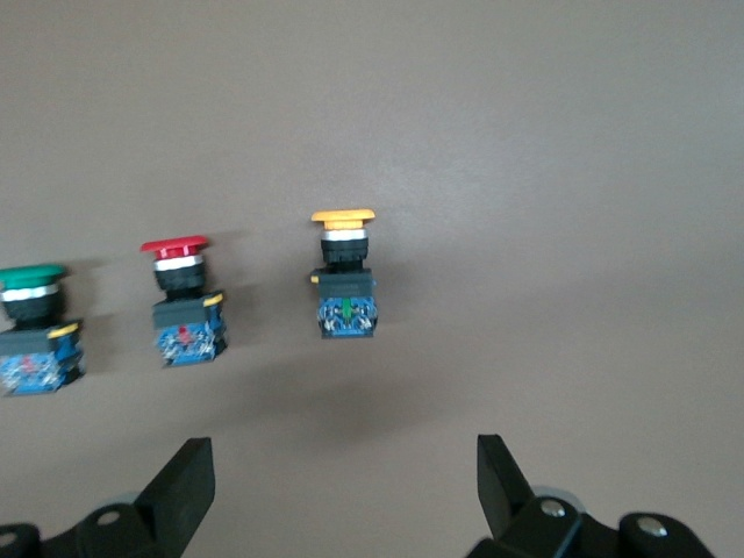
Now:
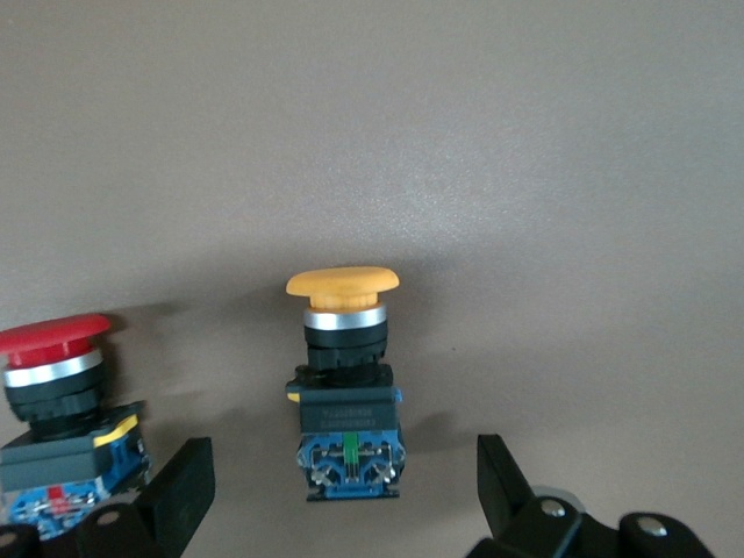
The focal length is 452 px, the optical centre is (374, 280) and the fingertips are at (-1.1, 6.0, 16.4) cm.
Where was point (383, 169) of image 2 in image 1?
[367, 151]
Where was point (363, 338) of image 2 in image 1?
[354, 245]
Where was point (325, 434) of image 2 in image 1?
[332, 299]
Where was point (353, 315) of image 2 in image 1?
[349, 232]
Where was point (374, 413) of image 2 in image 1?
[359, 287]
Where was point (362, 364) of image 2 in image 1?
[353, 260]
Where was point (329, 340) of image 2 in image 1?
[335, 246]
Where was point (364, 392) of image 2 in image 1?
[354, 276]
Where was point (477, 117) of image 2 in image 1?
[424, 121]
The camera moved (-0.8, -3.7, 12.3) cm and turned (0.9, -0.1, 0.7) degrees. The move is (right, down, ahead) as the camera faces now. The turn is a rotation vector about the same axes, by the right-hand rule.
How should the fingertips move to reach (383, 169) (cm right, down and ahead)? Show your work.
Match in image 1: (367, 151)
Lens distortion: small, but there's too little parallax to triangulate reliably
Depth by eye ≈ 17.9 cm
Right of the camera = (x − centre x) × depth ÷ focal length = (383 − 374) × 17.9 ÷ 452 = 0.4 cm
Down from the camera = (y − centre y) × depth ÷ focal length = (169 − 280) × 17.9 ÷ 452 = -4.4 cm
From the fingertips = (right, down, depth) − fingertips = (0.4, -4.4, 17.9) − (-1.1, 6.0, 16.4) = (1.5, -10.4, 1.5) cm
Is that point where the fingertips would close? no
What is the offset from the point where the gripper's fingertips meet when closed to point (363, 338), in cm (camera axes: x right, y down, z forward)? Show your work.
Match in image 1: (354, 245)
Lens distortion: small
With the camera's turn undone = (354, 245) rotated by (-0.9, 0.1, -0.7) degrees = (354, 252)
Disparity in y = 252 − 338 = -86 px
Pixels from centre = 252 − 280 = -28 px
Depth = (focal length × move down − pixels from centre × move ahead) ÷ disparity = (452 × (-3.7) − (-28) × 12.3) ÷ (-86) = (-1672.4 − (-344.4)) ÷ (-86) = -1328 ÷ (-86) = 15.4 cm
Right of the camera = (x − centre x) × depth ÷ focal length = (363 − 374) × 15.4 ÷ 452 = -0.4 cm
Down from the camera = (y − centre y) × depth ÷ focal length = (338 − 280) × 15.4 ÷ 452 = 2.0 cm
From the fingertips = (right, down, depth) − fingertips = (-0.4, 2.0, 15.4) − (-1.1, 6.0, 16.4) = (0.7, -4.0, -1.0) cm
Is that point where the fingertips would close? no
